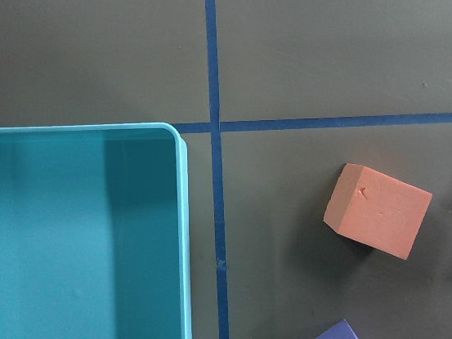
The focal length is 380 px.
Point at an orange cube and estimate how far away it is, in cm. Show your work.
Position in the image: (373, 208)
Endpoints: (333, 192), (419, 227)
Span in the image = sqrt((419 - 333)**2 + (227 - 192)**2) = 93 px
Real span ~ 7.8 cm
Depth = focal length * real span / span in the image = 380 * 7.8 / 93 = 31.9 cm
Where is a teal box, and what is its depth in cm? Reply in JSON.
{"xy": [82, 206], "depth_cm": 37.0}
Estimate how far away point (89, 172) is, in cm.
37.0
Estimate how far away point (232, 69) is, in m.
0.371
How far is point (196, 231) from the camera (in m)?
0.373
